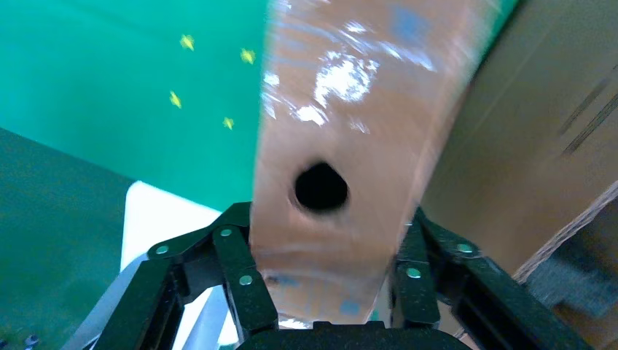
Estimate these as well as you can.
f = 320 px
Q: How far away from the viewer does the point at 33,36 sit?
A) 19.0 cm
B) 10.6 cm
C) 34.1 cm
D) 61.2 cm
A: C
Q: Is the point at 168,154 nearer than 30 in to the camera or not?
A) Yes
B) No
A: A
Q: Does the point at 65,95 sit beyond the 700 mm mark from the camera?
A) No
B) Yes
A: A
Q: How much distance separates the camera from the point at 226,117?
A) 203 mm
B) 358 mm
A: B
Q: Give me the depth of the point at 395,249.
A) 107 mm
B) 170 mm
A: A
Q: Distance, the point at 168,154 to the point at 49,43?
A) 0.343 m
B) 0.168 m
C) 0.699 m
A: B
